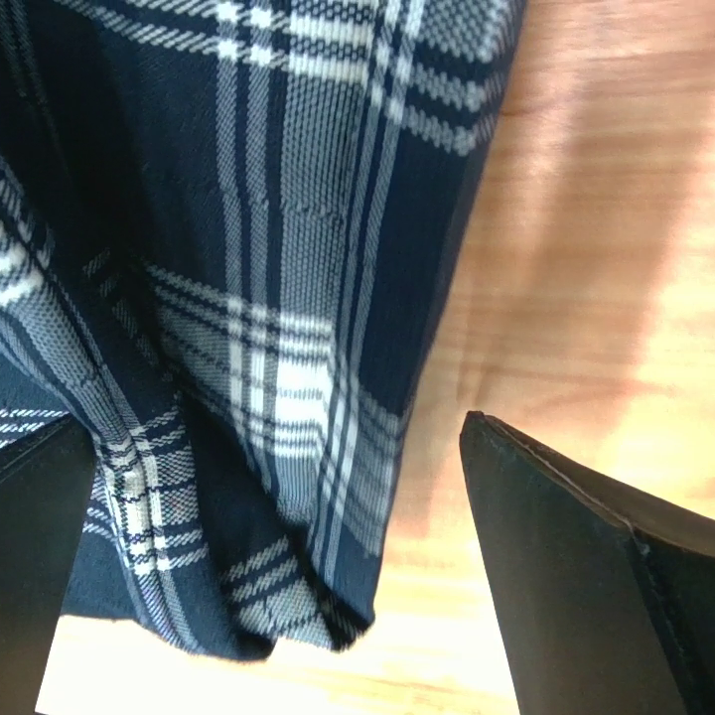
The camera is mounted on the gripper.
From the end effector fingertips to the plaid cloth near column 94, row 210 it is 0.065 m.
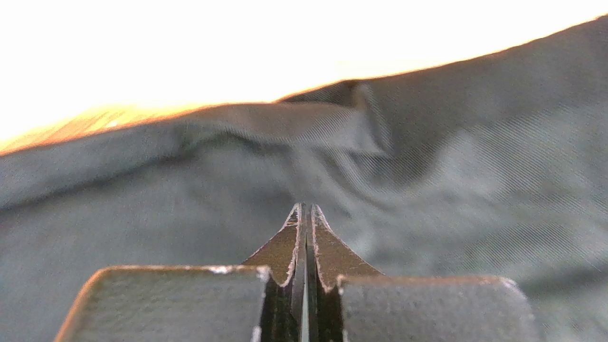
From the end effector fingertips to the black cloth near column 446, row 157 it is 0.085 m.
